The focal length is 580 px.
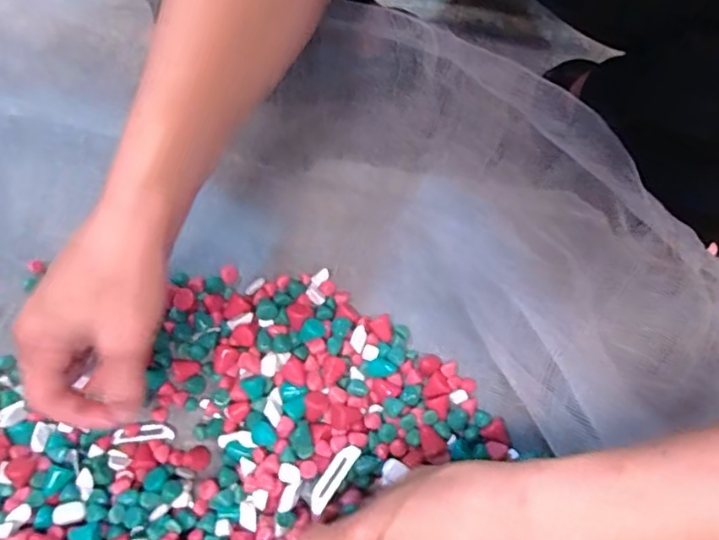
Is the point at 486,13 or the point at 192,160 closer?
the point at 192,160

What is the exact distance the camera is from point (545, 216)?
34.6 centimetres

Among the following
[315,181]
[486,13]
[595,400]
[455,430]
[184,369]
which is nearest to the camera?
[595,400]

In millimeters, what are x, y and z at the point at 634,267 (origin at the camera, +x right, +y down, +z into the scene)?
(148, -1, 301)

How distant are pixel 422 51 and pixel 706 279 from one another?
0.687 ft

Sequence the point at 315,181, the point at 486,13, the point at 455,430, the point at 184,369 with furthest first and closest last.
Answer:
the point at 486,13 → the point at 315,181 → the point at 184,369 → the point at 455,430

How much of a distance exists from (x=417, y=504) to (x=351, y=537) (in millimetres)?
35

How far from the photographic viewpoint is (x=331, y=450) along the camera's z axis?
0.331m

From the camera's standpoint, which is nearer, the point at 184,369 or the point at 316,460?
the point at 316,460

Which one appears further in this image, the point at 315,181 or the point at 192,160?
the point at 315,181

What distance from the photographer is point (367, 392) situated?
35.0 cm

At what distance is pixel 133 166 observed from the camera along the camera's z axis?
0.926 ft

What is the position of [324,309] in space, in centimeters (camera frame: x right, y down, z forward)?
(-2.1, 2.5, 37.1)

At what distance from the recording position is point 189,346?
0.375m

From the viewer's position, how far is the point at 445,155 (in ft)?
1.188

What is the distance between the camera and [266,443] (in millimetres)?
338

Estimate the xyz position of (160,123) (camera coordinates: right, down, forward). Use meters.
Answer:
(-0.091, -0.068, 0.282)

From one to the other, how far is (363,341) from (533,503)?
6.29 inches

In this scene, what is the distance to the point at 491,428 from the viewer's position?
12.63 inches

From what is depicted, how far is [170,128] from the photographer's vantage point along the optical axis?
11.12 inches

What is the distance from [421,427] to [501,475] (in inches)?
3.79

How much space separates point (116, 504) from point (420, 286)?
0.211 metres

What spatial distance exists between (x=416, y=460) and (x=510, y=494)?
103 mm
